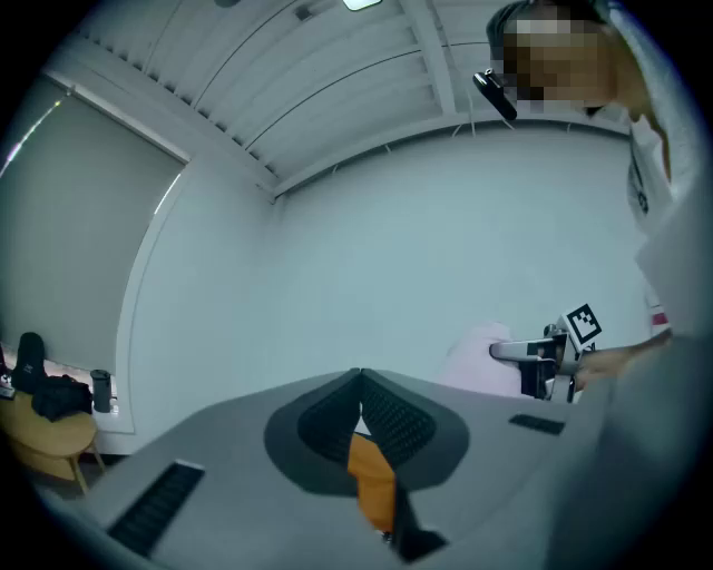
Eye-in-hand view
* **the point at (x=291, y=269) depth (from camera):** 4.4 ft.
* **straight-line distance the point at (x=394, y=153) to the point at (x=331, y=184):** 2.1 ft.
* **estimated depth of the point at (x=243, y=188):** 4.5 ft.
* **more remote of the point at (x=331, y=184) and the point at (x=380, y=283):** The point at (x=331, y=184).
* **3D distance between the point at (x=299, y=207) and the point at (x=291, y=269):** 2.4 ft.
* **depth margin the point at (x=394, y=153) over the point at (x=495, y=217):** 1.6 ft.
